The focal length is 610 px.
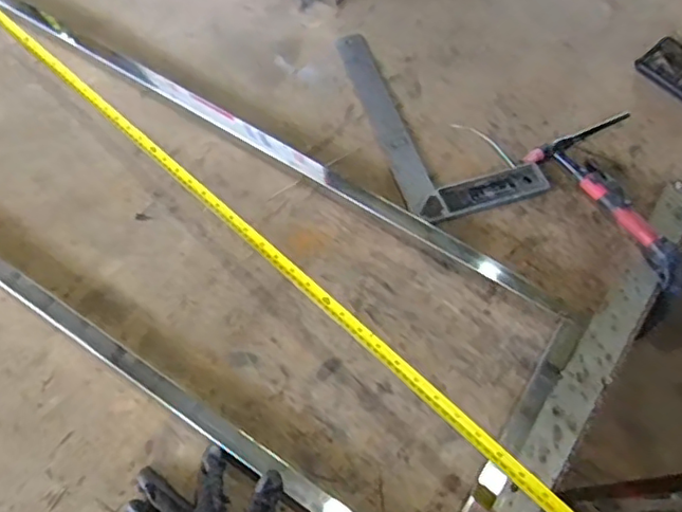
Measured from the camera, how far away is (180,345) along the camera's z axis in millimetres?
722

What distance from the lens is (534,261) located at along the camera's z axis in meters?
0.80

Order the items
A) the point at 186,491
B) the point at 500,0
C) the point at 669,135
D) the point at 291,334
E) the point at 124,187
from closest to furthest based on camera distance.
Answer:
1. the point at 186,491
2. the point at 291,334
3. the point at 124,187
4. the point at 669,135
5. the point at 500,0

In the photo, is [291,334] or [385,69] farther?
[385,69]

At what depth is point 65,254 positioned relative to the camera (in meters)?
0.76

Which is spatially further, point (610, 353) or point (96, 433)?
point (610, 353)

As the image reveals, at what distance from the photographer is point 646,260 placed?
817 mm

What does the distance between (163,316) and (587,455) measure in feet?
3.61

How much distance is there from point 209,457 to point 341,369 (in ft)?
0.59

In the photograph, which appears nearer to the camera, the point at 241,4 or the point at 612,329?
the point at 612,329

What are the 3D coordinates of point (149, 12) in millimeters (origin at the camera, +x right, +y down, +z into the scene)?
(-309, -394, 963)

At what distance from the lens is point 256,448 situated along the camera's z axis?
648mm

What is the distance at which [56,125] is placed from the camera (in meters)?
0.85

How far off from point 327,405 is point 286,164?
12.99 inches

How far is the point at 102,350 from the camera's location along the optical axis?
686 mm

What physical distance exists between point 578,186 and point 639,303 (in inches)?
6.78

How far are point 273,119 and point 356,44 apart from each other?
190 mm

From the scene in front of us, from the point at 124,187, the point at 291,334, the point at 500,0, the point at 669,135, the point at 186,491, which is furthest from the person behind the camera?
the point at 500,0

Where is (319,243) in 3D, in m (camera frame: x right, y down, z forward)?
(-0.028, -0.016, 0.793)

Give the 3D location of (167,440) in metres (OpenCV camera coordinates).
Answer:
(-0.195, 0.208, 0.672)

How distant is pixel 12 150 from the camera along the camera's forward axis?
0.82 m

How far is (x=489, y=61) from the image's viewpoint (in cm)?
95.8

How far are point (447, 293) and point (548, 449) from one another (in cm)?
20.9
